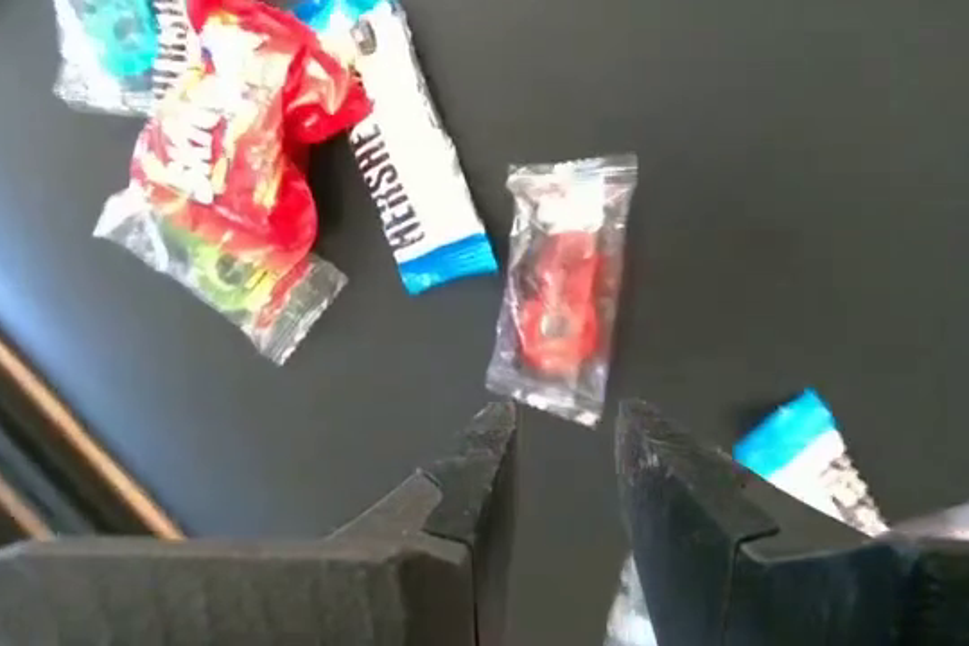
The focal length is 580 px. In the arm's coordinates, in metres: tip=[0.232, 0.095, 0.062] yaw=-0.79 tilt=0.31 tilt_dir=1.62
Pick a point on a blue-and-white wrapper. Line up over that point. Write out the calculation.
Blue-and-white wrapper: at (406, 171)
Where the gripper would land: (609, 355)
Gap right in the picture: about -0.060 m
Gap up in the picture: about 0.056 m
Picture right, in the arm's axes = (cos(yaw), sin(yaw)) = (cos(-0.79), sin(-0.79)) = (0.704, -0.710)
Picture up, in the arm's axes = (-sin(yaw), cos(yaw)) = (0.710, 0.704)
Move = gap right * picture right + gap up * picture up = -0.060 * (0.704, -0.710) + 0.056 * (0.710, 0.704) = (-0.002, 0.082) m
New position = tip + move = (0.232, 0.095) + (-0.002, 0.082) = (0.230, 0.177) m
Length of the move = sqrt((-0.002)^2 + 0.082^2) = 0.082 m
Lined up before the move (within 0.02 m)? 0.082 >= 0.02, so no
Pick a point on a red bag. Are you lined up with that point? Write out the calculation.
Red bag: at (228, 153)
Where the gripper would land: (609, 355)
Gap right in the picture: about -0.113 m
Gap up in the picture: about 0.062 m
Picture right, in the arm's axes = (cos(yaw), sin(yaw)) = (cos(-0.79), sin(-0.79)) = (0.704, -0.710)
Picture up, in the arm's axes = (-sin(yaw), cos(yaw)) = (0.710, 0.704)
Move = gap right * picture right + gap up * picture up = -0.113 * (0.704, -0.710) + 0.062 * (0.710, 0.704) = (-0.036, 0.124) m
New position = tip + move = (0.232, 0.095) + (-0.036, 0.124) = (0.196, 0.219) m
Length of the move = sqrt((-0.036)^2 + 0.124^2) = 0.129 m
Lined up (within 0.02 m)? 0.129 >= 0.02, so no
